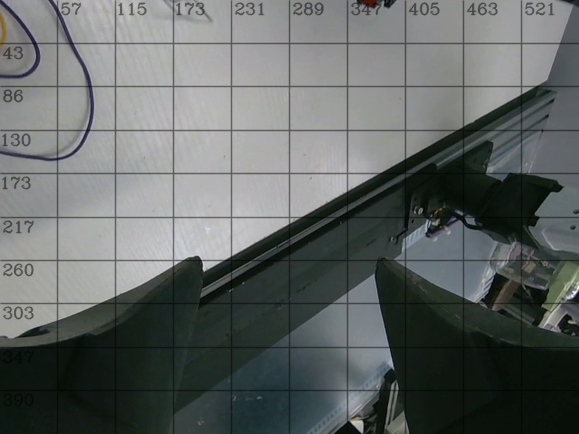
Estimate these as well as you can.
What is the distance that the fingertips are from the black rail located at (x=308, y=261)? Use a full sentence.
Measured from the fingertips, the black rail located at (x=308, y=261) is 26.5 cm away.
